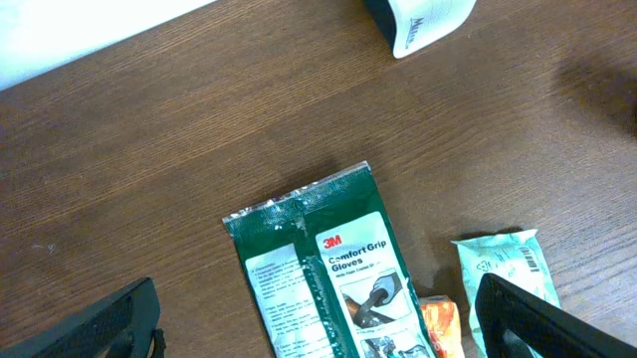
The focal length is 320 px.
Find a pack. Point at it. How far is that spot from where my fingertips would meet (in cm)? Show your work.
Where the fingertips would meet: pixel (316, 294), depth: about 9.5 cm
Pack: pixel (332, 291), depth: about 27.1 cm
Forward = object depth - fingertip depth = 27.1 - 9.5 = 17.6 cm
Right of the fingertips: about 1.2 cm
Down from the fingertips: about 6.1 cm
Straight-line distance = sqrt(forward^2 + right^2 + down^2) = sqrt(17.6^2 + 1.2^2 + 6.1^2) = 18.7 cm
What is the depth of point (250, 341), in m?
0.291
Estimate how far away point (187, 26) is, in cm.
33.4
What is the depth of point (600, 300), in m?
0.295
